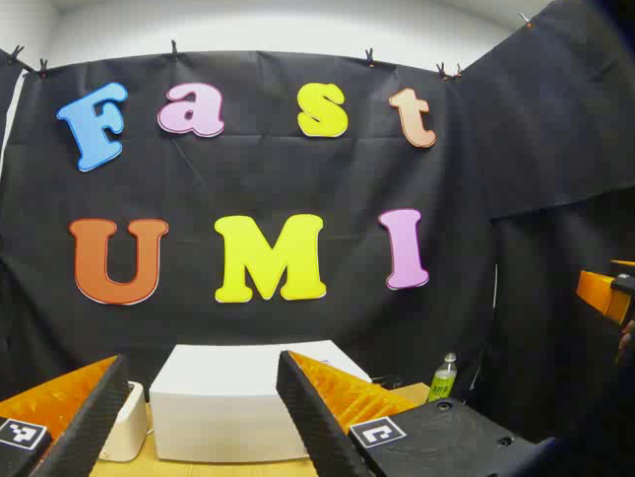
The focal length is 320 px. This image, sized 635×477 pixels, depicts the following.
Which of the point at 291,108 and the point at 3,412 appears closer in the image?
the point at 3,412

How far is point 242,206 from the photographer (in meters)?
0.908

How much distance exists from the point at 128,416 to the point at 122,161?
806mm

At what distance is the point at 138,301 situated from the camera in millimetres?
764

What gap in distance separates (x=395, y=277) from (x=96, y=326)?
0.919 metres

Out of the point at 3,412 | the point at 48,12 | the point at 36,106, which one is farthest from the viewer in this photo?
the point at 48,12

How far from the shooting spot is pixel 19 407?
0.057m

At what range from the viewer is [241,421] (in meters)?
0.455

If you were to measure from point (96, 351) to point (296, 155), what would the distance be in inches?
36.58

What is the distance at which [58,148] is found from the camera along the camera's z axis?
2.328ft

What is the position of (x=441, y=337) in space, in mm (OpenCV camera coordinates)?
(472, 387, 1025)

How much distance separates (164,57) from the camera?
0.854 m

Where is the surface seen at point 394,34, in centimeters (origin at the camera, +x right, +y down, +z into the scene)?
(62.7, -138.2, 156.6)

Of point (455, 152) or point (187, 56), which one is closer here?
point (187, 56)

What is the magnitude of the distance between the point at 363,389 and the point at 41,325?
3.257ft

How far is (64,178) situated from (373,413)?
3.392ft

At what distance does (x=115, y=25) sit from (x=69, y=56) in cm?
38.6

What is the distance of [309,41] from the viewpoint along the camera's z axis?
1.423m

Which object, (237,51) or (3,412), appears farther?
(237,51)

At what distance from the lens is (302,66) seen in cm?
101.4

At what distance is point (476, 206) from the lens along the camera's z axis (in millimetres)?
1108

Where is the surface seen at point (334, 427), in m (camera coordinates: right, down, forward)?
(0.012, 0.070, 0.089)

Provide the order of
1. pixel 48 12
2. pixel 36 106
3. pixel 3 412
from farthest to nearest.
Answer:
pixel 48 12, pixel 36 106, pixel 3 412
